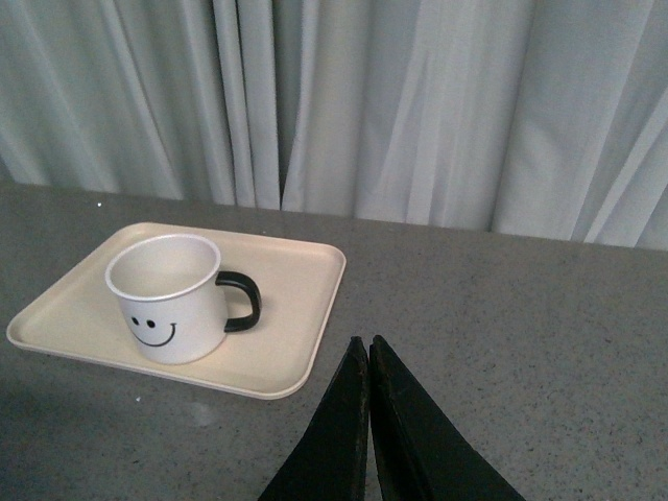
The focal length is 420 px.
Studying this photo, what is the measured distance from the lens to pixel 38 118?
0.641 meters

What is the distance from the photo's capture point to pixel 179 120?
1.962 ft

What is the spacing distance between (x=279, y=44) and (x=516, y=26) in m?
0.268

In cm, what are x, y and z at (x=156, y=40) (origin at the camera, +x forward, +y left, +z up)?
(53.3, 23.1, 27.9)

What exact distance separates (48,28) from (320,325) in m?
0.527

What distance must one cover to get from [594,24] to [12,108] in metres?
0.786

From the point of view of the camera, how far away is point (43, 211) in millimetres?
630

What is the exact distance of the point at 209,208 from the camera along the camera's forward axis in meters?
0.637

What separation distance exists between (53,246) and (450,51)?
54.6 cm

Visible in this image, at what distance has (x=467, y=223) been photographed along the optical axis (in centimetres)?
59.7

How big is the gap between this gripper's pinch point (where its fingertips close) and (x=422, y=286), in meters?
0.386

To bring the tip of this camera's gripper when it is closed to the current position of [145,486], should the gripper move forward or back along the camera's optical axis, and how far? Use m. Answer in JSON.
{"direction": "forward", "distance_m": 0.186}

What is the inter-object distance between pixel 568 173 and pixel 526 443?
318mm

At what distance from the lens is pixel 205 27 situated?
488mm

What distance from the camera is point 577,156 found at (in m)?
0.463

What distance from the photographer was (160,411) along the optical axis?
33.7cm

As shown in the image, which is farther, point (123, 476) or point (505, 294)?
point (505, 294)

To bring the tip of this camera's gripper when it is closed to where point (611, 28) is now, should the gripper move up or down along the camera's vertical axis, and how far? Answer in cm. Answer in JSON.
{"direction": "up", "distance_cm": 23.4}

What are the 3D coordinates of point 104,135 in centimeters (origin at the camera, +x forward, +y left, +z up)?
(63.6, 35.4, 18.6)

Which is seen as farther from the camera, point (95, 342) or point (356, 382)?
point (95, 342)

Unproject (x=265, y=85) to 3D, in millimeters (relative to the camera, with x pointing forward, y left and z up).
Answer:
(512, 85, 211)

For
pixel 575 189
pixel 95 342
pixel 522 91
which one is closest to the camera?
pixel 95 342

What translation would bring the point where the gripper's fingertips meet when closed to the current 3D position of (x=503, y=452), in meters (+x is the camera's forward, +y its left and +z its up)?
(0.208, -0.119, -0.125)

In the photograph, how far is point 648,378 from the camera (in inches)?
14.35

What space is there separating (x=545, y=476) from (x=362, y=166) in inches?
15.67

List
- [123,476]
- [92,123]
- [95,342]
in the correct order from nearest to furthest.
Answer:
1. [123,476]
2. [95,342]
3. [92,123]

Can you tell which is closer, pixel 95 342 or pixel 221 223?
pixel 95 342
